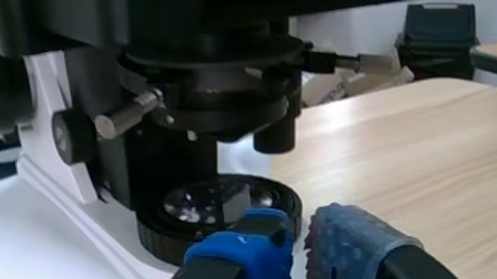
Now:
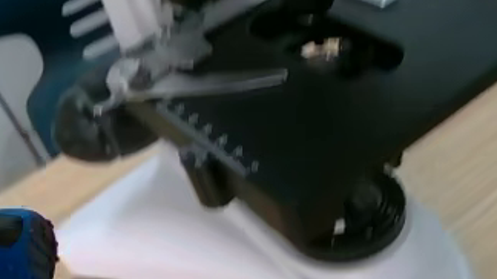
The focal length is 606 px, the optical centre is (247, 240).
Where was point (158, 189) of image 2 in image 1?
[2, 199]
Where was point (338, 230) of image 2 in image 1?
[207, 223]
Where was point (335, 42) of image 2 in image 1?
out of view
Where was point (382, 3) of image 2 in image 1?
out of view
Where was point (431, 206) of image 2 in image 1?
out of view
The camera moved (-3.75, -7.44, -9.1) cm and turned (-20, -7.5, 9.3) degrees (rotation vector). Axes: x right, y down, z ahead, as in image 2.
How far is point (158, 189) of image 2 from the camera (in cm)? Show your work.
Match in image 1: (2, 199)
Lens distortion: small
With the camera's turn undone = (2, 199) rotated by (20, 7.5, -9.3) degrees = (55, 17)
Disparity in y = 17 - 189 = -172 px
Pixels from centre = 17 - 240 = -223 px
Depth = (focal length · move down - pixels from centre · move ahead) / disparity = (606 · (-7.44) - (-223) · (-9.1)) / (-172) = (-4508.64 - 2029.3) / (-172) = -6537.94 / (-172) = 38.0 cm
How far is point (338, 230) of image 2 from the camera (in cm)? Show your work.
Match in image 1: (207, 223)
Lens distortion: small
With the camera's turn undone = (207, 223) rotated by (20, 7.5, -9.3) degrees = (266, 1)
Disparity in y = 1 - 230 = -229 px
Pixels from centre = 1 - 240 = -239 px
Depth = (focal length · move down - pixels from centre · move ahead) / disparity = (606 · (-7.44) - (-239) · (-9.1)) / (-229) = (-4508.64 - 2174.9) / (-229) = -6683.54 / (-229) = 29.2 cm
